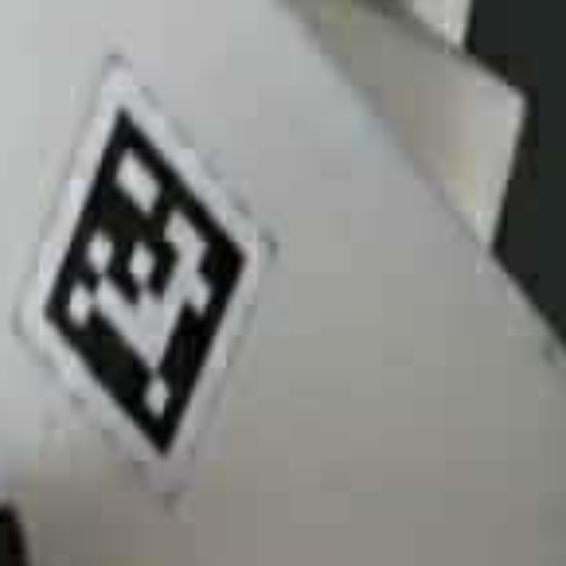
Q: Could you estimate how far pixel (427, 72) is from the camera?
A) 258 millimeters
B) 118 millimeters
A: B
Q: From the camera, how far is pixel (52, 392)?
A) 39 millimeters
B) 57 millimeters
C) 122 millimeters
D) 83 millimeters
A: D
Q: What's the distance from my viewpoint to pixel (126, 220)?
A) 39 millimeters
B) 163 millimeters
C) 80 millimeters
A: C
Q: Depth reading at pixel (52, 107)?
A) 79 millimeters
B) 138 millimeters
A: A
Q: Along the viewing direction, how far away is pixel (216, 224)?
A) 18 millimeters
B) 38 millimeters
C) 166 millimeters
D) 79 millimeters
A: D
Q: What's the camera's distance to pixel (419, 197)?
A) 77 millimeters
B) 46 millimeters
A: A
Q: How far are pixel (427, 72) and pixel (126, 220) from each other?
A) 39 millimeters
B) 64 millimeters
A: B
